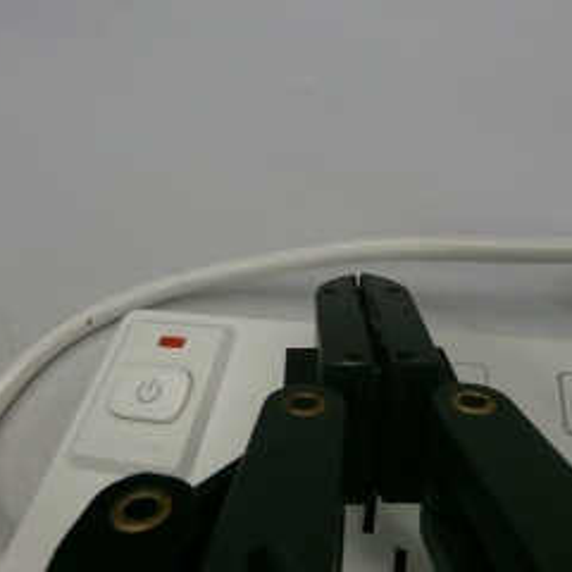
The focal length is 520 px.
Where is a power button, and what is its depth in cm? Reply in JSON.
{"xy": [151, 387], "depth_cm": 11.7}
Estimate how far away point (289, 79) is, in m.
0.248
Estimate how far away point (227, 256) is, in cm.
17.8
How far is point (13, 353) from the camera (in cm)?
16.4
